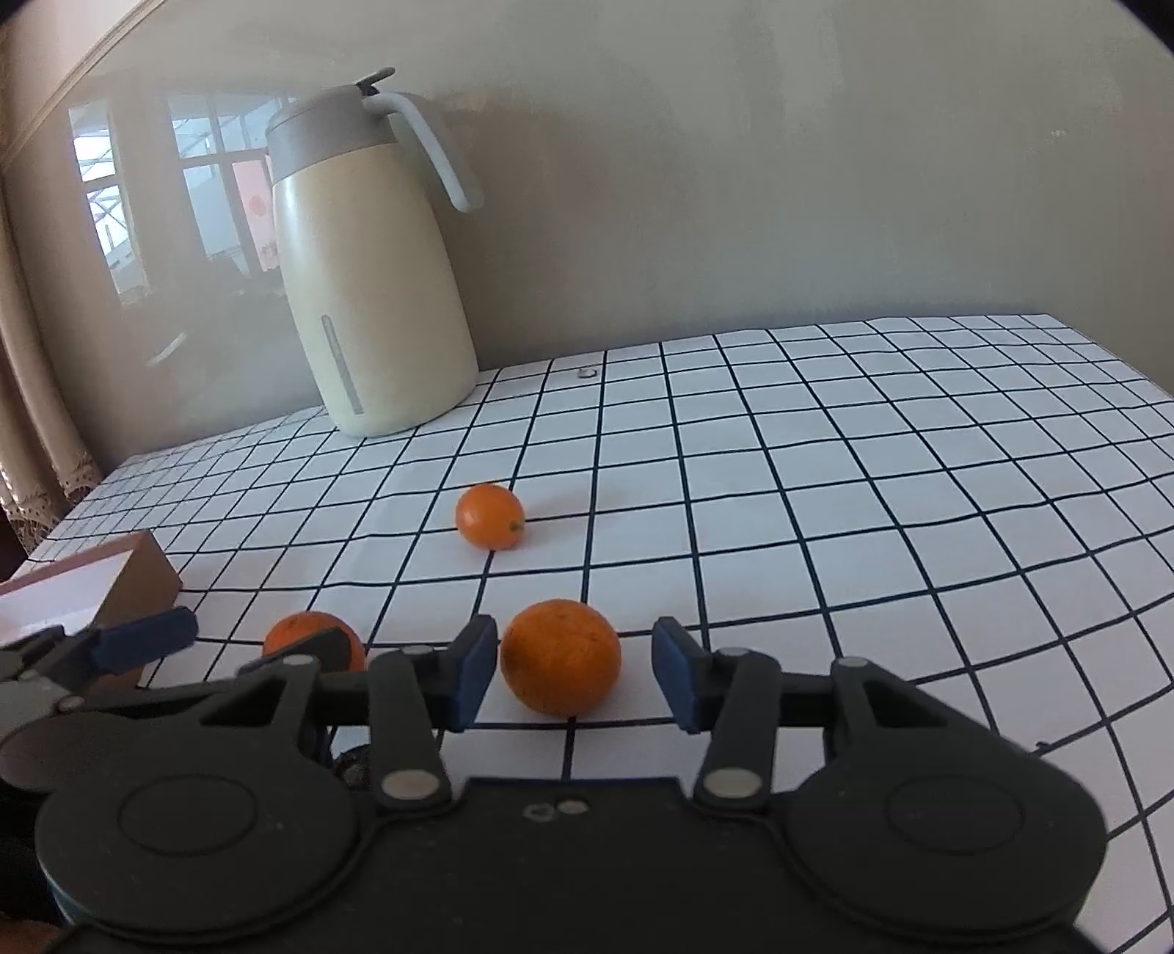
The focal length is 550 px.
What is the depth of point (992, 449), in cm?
23.7
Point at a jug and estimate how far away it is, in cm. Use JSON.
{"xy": [376, 310], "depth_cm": 35.0}
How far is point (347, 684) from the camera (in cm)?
8.5
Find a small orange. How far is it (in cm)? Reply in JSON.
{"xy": [560, 650], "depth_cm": 16.2}
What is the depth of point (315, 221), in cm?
31.4
